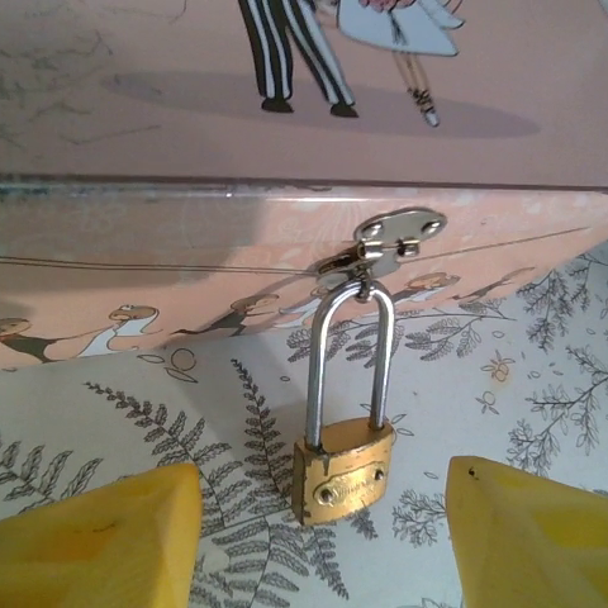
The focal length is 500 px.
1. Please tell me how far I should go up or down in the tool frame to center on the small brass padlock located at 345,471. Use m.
down: 0.030
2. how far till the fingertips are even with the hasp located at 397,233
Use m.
0.035
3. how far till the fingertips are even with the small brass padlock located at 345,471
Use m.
0.034
